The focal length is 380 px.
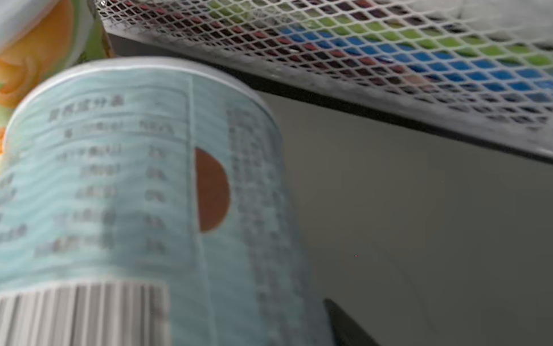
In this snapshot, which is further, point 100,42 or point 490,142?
point 490,142

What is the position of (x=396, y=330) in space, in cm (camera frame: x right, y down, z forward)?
(2.8, 3.7, 12.1)

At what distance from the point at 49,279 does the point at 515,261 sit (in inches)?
4.80

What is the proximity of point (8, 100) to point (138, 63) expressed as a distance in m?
0.039

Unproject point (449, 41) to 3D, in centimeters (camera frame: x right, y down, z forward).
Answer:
(6.1, -4.7, 16.6)

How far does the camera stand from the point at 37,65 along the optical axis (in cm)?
8.2

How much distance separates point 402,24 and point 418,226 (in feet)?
0.257

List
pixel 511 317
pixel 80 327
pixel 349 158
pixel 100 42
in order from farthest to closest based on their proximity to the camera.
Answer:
1. pixel 349 158
2. pixel 511 317
3. pixel 100 42
4. pixel 80 327

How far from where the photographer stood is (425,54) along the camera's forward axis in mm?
165

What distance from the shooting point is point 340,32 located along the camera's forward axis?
171 millimetres

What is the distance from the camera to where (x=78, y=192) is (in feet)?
0.188

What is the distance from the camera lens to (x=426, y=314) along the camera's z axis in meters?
0.124

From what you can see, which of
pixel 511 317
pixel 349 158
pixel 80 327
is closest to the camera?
pixel 80 327

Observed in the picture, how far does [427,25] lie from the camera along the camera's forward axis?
169 mm

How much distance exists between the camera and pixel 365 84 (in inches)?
6.37

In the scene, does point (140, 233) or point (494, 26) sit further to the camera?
point (494, 26)

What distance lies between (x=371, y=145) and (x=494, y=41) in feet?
0.187

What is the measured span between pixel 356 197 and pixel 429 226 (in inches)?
0.78

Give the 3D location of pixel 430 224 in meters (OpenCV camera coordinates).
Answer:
(0.042, 0.012, 0.137)

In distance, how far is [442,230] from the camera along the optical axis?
136mm

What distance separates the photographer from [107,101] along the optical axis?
0.217 feet

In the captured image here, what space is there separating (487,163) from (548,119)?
21mm

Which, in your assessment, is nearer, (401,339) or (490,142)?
(401,339)
